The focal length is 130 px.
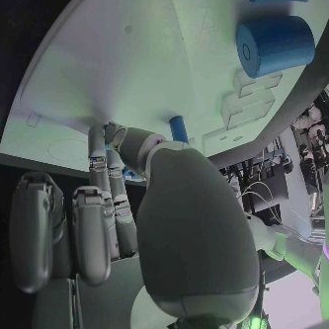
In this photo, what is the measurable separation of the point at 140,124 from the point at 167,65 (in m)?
0.064

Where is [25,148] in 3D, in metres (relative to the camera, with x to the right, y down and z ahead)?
(-0.180, -0.022, 0.112)

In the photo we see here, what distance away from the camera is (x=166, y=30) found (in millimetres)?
68

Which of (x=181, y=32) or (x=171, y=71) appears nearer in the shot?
(x=181, y=32)

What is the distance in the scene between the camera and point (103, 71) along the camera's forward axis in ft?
0.248

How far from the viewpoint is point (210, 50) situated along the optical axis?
0.294 feet

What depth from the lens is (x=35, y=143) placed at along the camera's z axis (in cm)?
11.5

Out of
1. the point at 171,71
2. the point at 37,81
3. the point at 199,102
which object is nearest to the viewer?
the point at 37,81

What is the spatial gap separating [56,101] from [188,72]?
0.340 feet

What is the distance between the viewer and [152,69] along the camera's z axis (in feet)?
0.295

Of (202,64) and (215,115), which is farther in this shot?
(215,115)

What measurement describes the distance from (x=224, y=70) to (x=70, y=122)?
14.6 cm

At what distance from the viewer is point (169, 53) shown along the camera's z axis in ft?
0.267

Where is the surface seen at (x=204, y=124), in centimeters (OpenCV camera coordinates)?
(6.2, -4.8, 19.8)

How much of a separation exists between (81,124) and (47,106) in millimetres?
36

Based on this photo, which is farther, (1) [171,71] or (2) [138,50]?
(1) [171,71]

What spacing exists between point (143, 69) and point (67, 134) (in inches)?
4.22

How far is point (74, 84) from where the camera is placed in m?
0.073

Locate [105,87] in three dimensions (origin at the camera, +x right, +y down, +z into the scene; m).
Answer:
(-0.042, -0.047, 0.087)

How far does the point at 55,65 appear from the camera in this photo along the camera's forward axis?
0.181ft

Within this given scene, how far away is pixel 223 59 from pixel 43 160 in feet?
0.819

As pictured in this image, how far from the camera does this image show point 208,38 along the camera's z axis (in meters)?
0.080

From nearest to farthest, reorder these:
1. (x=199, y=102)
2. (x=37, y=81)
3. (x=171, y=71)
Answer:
(x=37, y=81) → (x=171, y=71) → (x=199, y=102)
